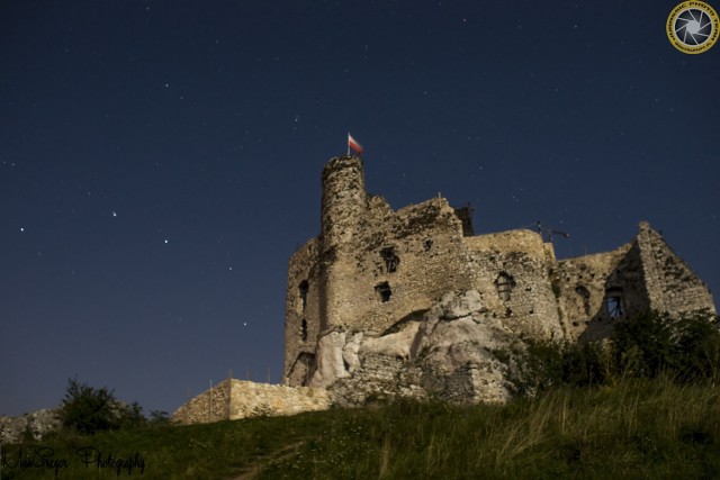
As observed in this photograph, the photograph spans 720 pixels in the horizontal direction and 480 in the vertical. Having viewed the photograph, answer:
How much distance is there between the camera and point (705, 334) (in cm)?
2020

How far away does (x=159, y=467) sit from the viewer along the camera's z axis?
14188 mm

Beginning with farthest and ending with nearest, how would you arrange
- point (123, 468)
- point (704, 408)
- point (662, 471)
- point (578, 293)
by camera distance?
1. point (578, 293)
2. point (123, 468)
3. point (704, 408)
4. point (662, 471)

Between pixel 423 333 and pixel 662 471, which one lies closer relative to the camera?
pixel 662 471

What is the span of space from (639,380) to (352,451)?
7231 millimetres

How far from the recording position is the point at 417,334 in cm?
3039

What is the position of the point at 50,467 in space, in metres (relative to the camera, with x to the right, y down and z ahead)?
(-7.14, 5.24, 15.24)

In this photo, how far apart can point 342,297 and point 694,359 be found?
18.2 m

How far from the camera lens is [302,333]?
119ft

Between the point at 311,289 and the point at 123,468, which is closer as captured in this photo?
the point at 123,468

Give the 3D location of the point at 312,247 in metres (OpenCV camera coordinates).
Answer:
(-2.71, 0.45, 37.47)

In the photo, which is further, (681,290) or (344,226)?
(344,226)

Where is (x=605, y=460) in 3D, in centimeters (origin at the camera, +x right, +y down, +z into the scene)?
(401, 360, 1080)

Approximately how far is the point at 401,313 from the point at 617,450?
67.5 ft

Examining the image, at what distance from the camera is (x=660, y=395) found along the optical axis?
44.9 feet

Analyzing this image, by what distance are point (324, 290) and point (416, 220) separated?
6113 mm

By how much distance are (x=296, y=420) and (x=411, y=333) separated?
13.6 meters

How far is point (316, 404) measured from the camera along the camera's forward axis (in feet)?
75.7

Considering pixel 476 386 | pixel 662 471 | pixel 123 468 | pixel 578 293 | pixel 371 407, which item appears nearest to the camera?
pixel 662 471

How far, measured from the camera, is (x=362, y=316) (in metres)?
32.6

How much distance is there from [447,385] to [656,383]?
1185cm

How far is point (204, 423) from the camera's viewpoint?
19.7 meters

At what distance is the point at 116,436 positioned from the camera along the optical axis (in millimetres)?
17547
